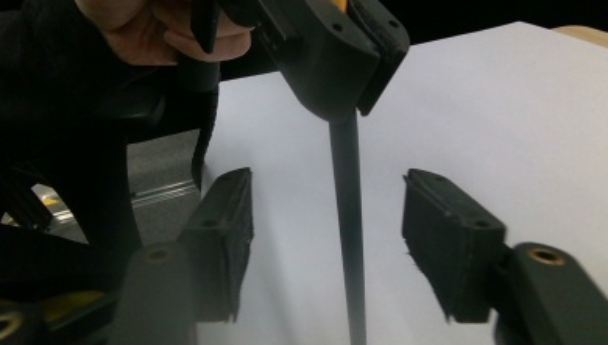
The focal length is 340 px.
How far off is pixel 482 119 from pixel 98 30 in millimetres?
331

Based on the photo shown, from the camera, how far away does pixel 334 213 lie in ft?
0.873

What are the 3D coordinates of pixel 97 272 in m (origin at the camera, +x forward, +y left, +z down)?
(0.339, 0.210, 0.102)

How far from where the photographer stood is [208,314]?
78mm

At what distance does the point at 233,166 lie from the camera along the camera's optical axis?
0.332 metres

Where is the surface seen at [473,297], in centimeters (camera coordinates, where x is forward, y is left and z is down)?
(7.5, -3.7, 2.8)

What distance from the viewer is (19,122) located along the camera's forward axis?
24.3cm

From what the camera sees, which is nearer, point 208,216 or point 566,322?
point 566,322

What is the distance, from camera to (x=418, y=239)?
9.2cm

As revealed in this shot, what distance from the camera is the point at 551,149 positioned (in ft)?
0.959

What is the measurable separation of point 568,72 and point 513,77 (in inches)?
2.26

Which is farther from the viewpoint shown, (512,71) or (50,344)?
(512,71)

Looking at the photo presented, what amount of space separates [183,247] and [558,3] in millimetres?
1207

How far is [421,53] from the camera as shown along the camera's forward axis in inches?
19.07

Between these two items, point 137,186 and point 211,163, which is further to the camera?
point 137,186

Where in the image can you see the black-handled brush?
(348,244)

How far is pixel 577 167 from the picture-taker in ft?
0.889

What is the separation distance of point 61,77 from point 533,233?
0.328 meters
